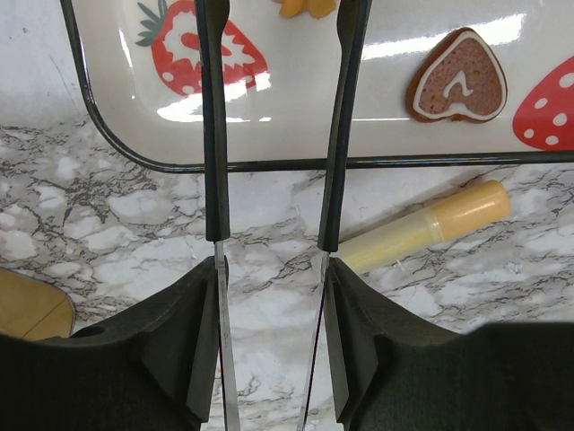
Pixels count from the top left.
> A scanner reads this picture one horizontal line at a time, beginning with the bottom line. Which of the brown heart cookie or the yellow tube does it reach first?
The yellow tube
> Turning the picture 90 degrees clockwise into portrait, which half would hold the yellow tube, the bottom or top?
Bottom
